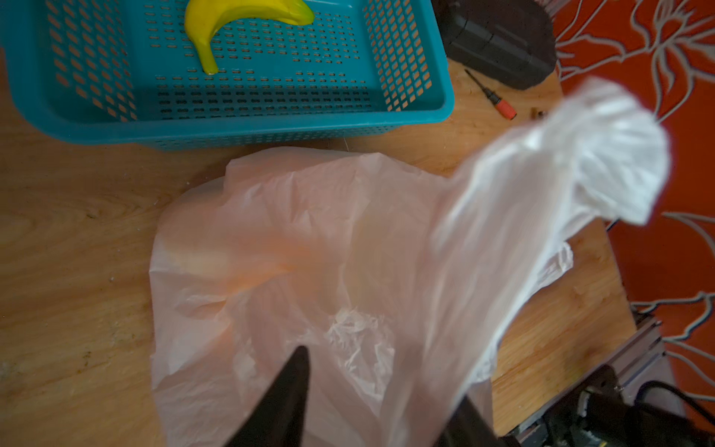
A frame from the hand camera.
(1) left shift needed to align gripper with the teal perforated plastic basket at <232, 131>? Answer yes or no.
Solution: yes
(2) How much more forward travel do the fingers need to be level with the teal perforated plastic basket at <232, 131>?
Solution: 5.5 in
